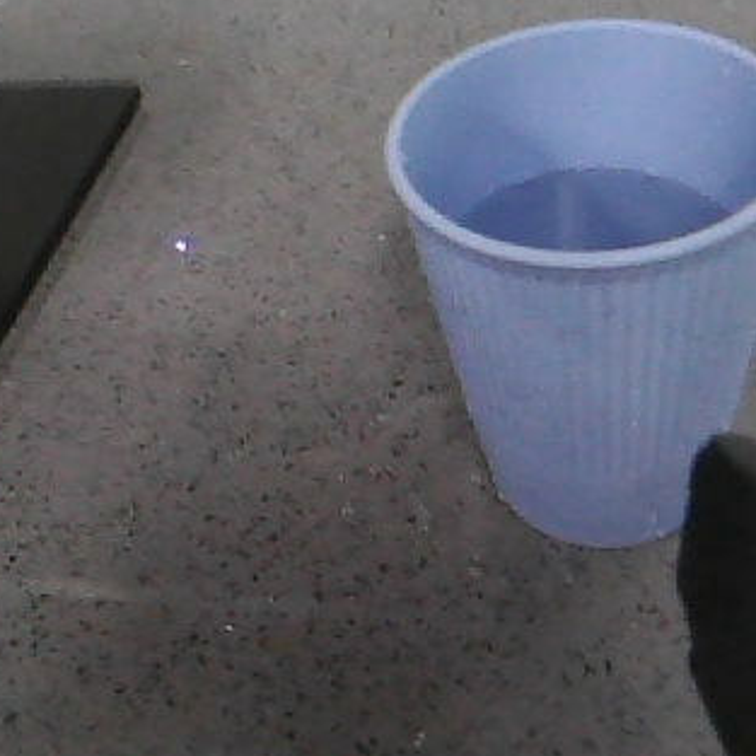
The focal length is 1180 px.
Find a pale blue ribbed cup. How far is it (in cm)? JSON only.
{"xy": [602, 358], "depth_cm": 22.7}
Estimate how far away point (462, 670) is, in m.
0.269
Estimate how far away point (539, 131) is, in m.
0.277
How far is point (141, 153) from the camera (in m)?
0.452
